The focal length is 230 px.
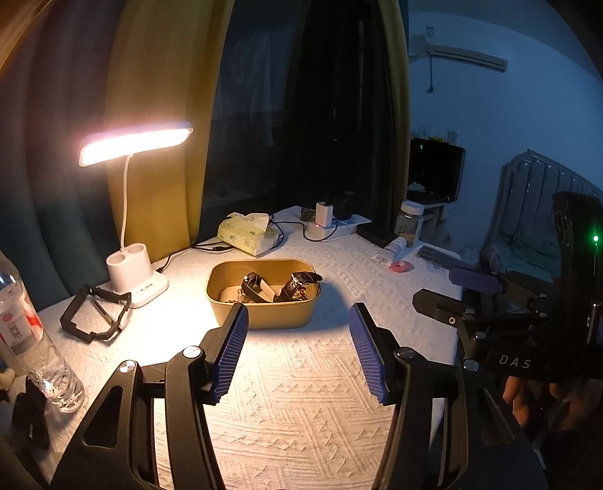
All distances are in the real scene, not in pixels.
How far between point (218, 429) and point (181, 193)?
17.08 inches

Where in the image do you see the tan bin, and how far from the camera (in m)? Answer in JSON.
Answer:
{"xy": [264, 317], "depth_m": 0.300}

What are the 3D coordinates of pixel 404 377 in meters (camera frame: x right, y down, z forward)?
(0.039, 0.048, 0.069)

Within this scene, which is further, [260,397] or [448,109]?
[448,109]

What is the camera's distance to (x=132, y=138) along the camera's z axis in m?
0.182

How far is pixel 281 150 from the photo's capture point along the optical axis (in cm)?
123.6

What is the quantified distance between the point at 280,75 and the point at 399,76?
0.675 m

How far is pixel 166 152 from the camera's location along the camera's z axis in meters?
0.368

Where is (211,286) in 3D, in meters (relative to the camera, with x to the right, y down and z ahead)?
(-0.132, 0.061, 0.332)

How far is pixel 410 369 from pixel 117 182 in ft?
1.593

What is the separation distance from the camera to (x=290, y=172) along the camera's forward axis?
122.9 centimetres

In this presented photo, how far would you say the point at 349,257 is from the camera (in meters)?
0.522

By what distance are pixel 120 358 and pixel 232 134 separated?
1.049 metres

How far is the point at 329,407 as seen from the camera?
0.210 meters

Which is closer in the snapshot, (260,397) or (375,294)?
(260,397)

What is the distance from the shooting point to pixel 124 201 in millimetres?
303

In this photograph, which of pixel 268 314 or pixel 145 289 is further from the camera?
pixel 145 289

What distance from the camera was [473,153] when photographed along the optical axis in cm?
144.6
